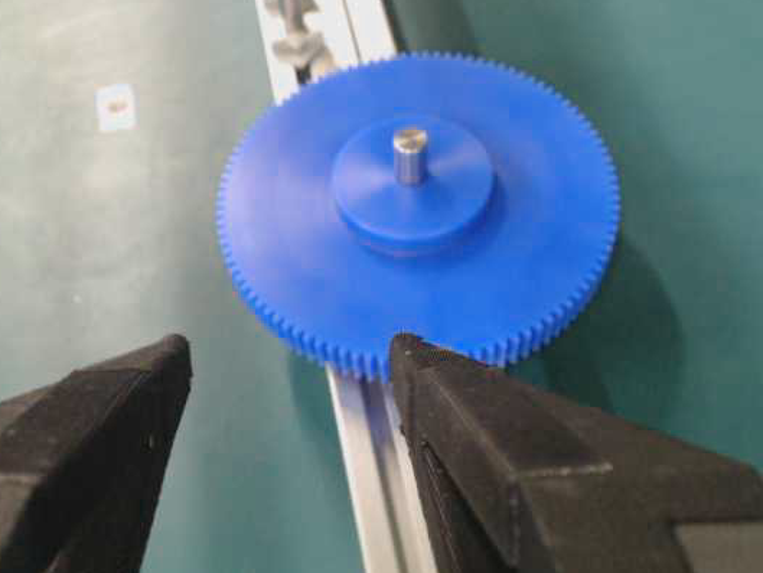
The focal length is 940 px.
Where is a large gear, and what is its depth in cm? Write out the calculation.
Pixel: (482, 257)
Opposite edges: (220, 239), (617, 190)
Apparent size = √((617 − 220)² + (239 − 190)²) = 400 px
True size ≈ 14.5 cm
Depth = focal length × true size ÷ apparent size = 940 × 14.5 ÷ 400 = 34.1 cm
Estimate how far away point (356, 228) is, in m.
0.337
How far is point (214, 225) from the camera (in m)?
0.424
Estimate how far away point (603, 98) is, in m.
0.433
